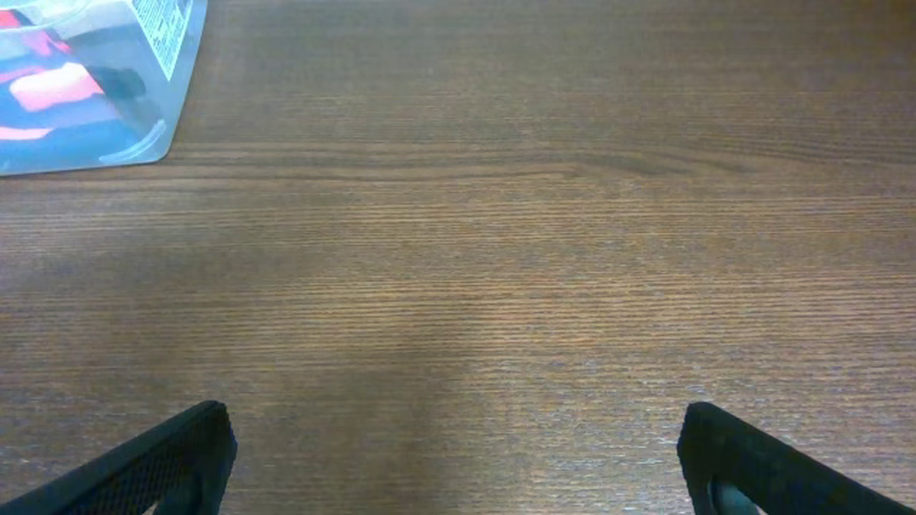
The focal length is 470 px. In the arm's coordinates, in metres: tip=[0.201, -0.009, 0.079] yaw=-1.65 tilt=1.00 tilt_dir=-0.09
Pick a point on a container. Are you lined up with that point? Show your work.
Container: pixel (96, 55)
Spot straight below the gripper: (448, 483)
Offset right in the image ~ -0.166 m
Offset up in the image ~ 0.169 m
Image right, in the arm's axes = (cos(yaw), sin(yaw)) = (cos(-1.65), sin(-1.65)) = (-0.079, -0.997)
Image up, in the arm's axes = (-sin(yaw), cos(yaw)) = (0.997, -0.079)
Move = offset right * image right + offset up * image up = -0.166 * (-0.079, -0.997) + 0.169 * (0.997, -0.079) = (0.182, 0.152) m
Goal = tip + move = (0.201, -0.009) + (0.182, 0.152) = (0.383, 0.143) m
Length of the move = sqrt(0.182**2 + 0.152**2) = 0.237 m
Lined up (within 0.02 m)? 0.237 >= 0.02, so no
